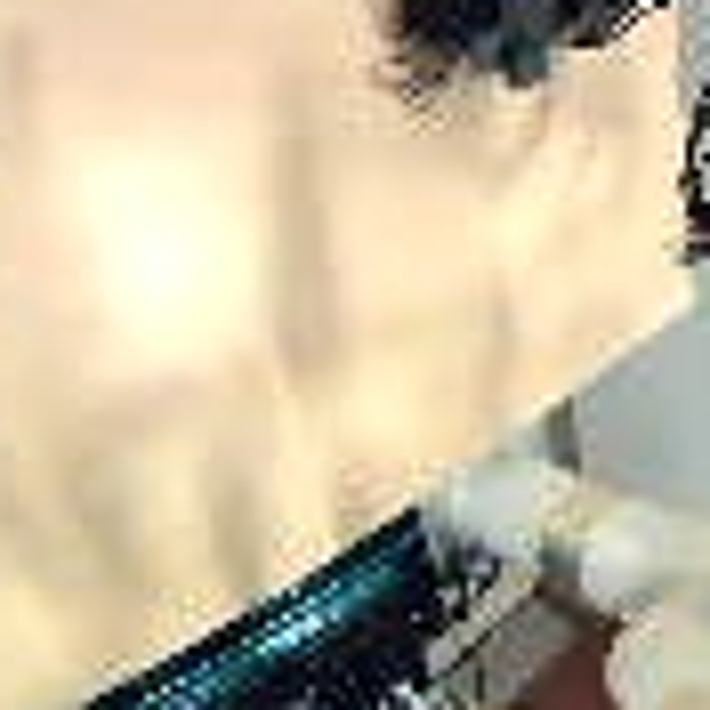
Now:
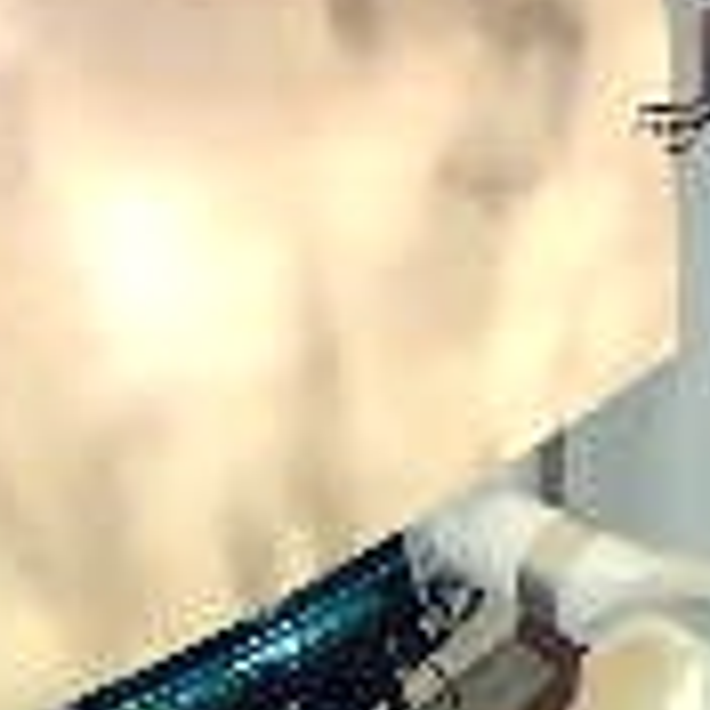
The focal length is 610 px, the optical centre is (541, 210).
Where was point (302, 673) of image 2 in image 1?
[320, 655]
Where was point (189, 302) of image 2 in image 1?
[180, 283]
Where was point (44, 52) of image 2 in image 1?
[12, 28]
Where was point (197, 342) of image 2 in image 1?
[191, 325]
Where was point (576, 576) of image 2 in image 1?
[599, 544]
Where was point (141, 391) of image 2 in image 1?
[135, 379]
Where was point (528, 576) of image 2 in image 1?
[548, 543]
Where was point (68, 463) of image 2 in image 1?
[66, 458]
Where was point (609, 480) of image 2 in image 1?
[618, 438]
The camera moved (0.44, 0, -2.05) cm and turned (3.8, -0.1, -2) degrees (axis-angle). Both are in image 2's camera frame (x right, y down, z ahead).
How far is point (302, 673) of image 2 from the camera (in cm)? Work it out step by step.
Same point in image 1: (320, 655)
Lens distortion: too large to triangulate
Depth by eye ≈ 44.7 cm
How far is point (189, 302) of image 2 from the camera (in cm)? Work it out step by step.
Same point in image 1: (180, 283)
Lens distortion: too large to triangulate
Depth by eye ≈ 33.1 cm
